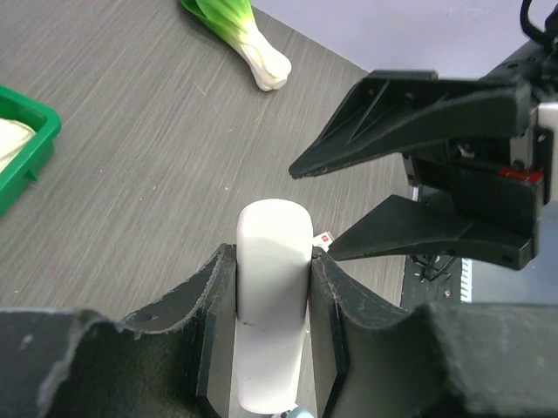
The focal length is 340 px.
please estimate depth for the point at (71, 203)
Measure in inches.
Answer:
~15.0 in
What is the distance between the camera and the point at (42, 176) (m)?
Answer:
~0.382 m
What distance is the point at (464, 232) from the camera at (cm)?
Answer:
~21.5 cm
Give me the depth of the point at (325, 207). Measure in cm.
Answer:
~50.6 cm
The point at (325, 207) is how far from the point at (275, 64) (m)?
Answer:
~0.228 m
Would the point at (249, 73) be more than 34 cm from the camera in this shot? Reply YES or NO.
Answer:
YES
